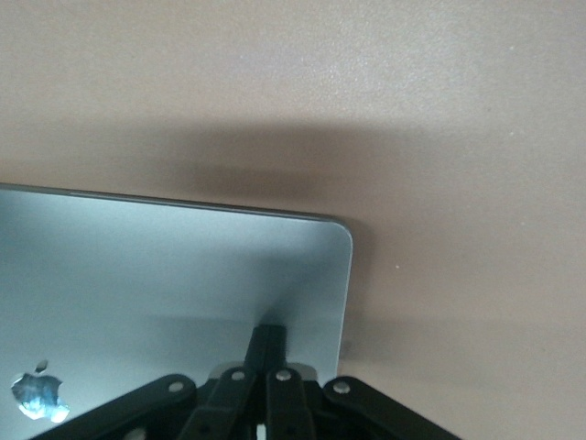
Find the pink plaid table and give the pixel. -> I can't find the pink plaid table in this picture.
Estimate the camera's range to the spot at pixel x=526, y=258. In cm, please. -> 15.0 centimeters
